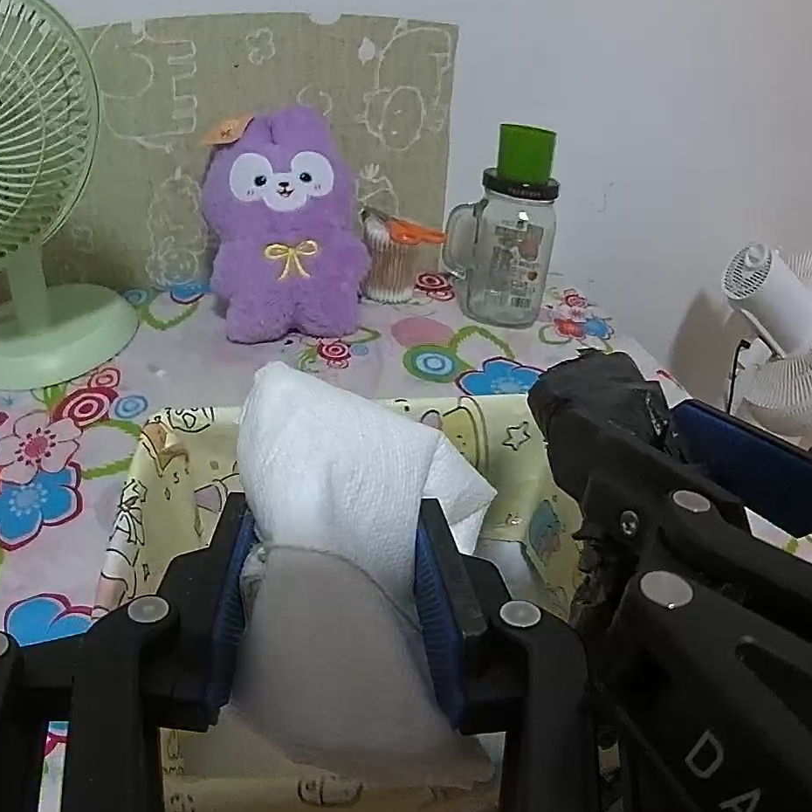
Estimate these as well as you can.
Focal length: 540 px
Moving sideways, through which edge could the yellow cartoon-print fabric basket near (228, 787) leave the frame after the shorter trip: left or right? left
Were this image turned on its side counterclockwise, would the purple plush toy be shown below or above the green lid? below
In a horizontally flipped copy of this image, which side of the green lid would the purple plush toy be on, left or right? right
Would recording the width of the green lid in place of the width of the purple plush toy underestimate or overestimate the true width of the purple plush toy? underestimate
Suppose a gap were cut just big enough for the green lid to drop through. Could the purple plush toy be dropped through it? no
